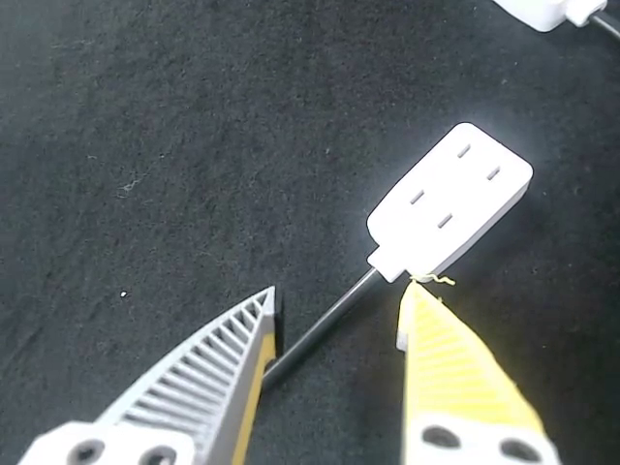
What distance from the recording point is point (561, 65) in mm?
164

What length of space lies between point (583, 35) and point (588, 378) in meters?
0.12

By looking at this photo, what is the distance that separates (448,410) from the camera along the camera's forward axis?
84 millimetres

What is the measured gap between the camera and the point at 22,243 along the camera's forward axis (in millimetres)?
209

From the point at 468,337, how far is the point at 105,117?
0.641 ft

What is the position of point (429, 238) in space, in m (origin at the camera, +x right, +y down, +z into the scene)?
(0.041, 0.004, 0.139)

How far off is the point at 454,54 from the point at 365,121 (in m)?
0.04

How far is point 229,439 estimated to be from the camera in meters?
0.09

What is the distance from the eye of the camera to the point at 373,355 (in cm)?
15.1

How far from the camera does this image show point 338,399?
0.492 feet

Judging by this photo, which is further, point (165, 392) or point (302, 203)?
point (302, 203)

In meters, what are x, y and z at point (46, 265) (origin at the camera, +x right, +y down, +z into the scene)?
(-0.116, 0.017, 0.201)

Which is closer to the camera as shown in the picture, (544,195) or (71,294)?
(544,195)

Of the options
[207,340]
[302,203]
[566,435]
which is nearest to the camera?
[207,340]

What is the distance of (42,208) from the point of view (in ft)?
0.70

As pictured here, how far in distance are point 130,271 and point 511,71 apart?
6.81 inches

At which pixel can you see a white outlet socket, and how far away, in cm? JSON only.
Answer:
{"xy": [449, 208], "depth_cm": 14.0}

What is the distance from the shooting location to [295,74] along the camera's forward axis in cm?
19.6
